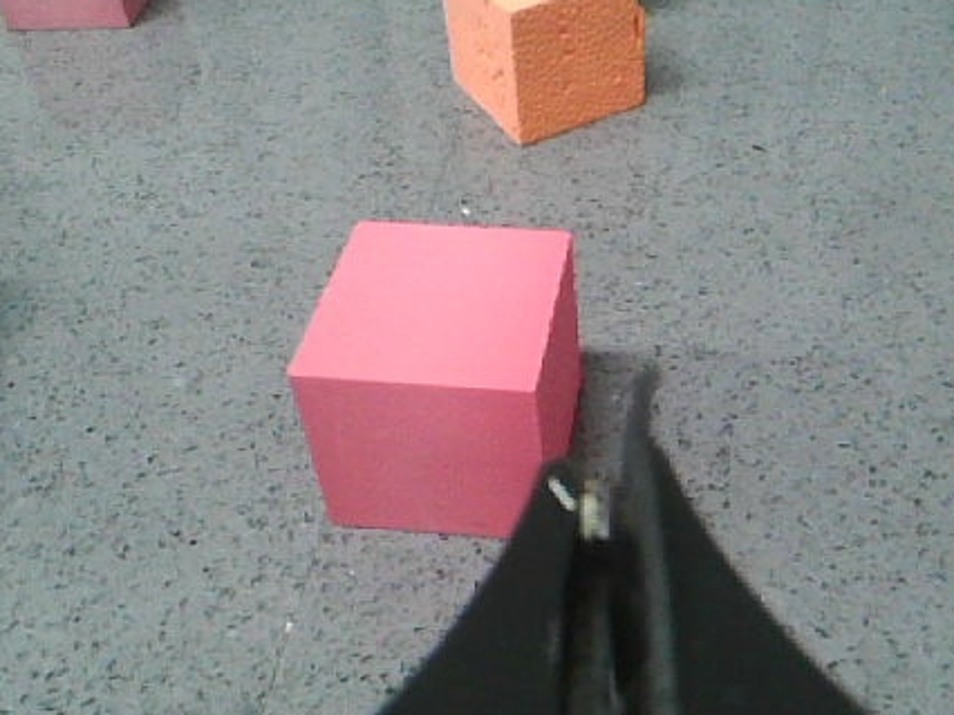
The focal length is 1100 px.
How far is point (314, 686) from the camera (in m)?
0.27
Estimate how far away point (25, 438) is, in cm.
33.5
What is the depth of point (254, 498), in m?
0.31
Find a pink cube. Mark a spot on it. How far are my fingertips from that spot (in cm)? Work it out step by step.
Where the fingertips would meet: pixel (612, 541), depth ≈ 11.7 cm
Pink cube: pixel (435, 375), depth ≈ 26.5 cm
Ahead = object depth - fingertip depth = 26.5 - 11.7 = 14.8 cm
Right of the fingertips ≈ -3.9 cm
Down from the fingertips ≈ 0.1 cm
Total distance = sqrt(ahead^2 + right^2 + down^2) = sqrt(14.8^2 + (-3.9)^2 + 0.1^2) = 15.3 cm
